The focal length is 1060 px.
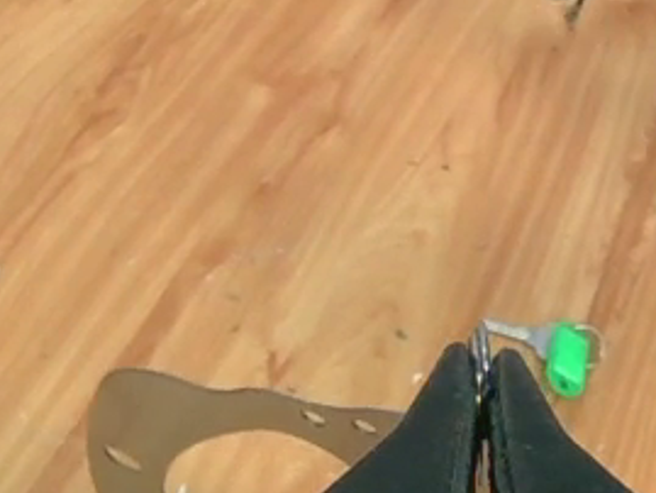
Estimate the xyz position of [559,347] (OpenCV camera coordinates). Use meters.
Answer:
(0.121, 0.052, 0.535)

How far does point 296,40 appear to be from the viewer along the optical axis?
0.66m

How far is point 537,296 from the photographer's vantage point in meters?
0.56

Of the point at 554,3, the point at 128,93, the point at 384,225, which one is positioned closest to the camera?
the point at 384,225

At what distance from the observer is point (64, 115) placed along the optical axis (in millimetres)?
616

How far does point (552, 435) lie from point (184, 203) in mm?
495

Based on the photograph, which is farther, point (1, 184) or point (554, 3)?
point (554, 3)

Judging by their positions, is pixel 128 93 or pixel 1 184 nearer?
pixel 1 184

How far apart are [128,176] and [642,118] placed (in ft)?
1.01

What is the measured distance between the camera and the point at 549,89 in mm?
647

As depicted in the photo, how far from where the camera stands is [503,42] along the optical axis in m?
0.67

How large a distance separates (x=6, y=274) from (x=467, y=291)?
234 mm

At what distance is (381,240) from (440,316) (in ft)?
0.18

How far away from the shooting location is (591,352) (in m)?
0.54

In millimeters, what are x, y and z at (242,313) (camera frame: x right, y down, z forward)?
(-41, 34, 550)

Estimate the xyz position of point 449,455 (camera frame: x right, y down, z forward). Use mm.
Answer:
(12, 20, 101)

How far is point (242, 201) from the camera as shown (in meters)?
0.59

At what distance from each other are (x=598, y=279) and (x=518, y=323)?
0.183ft

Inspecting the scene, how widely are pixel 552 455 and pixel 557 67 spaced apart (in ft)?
1.93

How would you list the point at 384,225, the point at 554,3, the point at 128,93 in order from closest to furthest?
1. the point at 384,225
2. the point at 128,93
3. the point at 554,3

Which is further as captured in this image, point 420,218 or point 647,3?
point 647,3

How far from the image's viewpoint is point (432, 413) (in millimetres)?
115

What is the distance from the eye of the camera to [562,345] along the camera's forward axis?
536 mm
